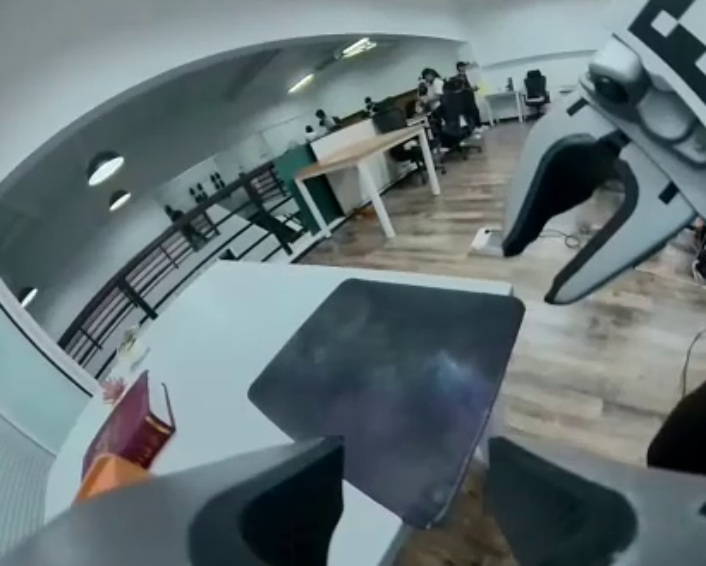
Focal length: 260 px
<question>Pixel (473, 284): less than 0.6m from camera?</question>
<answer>yes</answer>
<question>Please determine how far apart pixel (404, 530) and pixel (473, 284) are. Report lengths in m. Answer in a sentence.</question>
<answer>It's about 0.232m.</answer>
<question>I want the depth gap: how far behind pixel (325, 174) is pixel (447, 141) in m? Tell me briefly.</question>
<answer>Estimated 0.615m.</answer>
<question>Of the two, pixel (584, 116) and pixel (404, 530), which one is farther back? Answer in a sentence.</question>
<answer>That's pixel (404, 530).</answer>
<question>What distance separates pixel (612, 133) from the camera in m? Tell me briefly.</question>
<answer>0.083m, roughly.</answer>
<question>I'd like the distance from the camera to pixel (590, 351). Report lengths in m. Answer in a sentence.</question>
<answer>Pixel (590, 351) sits about 0.703m away.</answer>
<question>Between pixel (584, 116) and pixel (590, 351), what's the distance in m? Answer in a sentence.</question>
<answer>That's roughly 1.047m.</answer>
